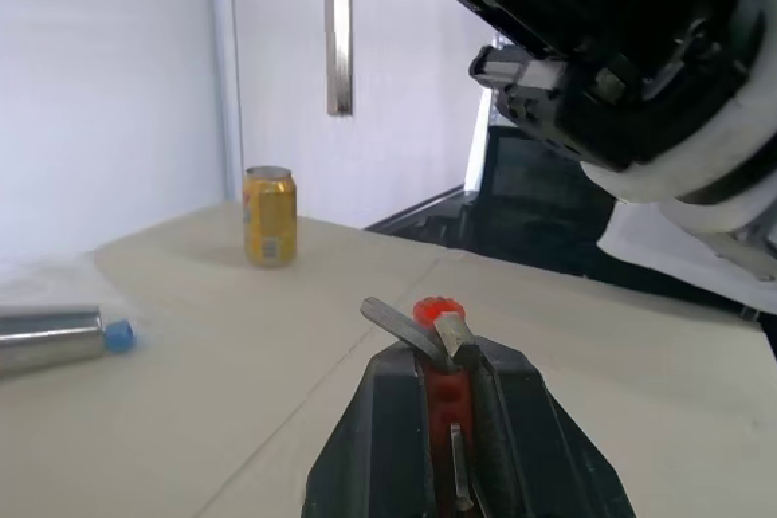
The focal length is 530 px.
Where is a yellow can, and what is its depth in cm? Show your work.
Position in the image: (267, 184)
Opposite edges: (269, 167), (269, 266)
Size in the image = 266 − 167 = 99 px
Actual size ≈ 12.0 cm
Depth = focal length × actual size / size in the image = 530 × 12.0 / 99 = 64.2 cm
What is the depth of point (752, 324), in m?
0.63
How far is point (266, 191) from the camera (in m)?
0.62
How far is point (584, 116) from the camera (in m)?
0.13
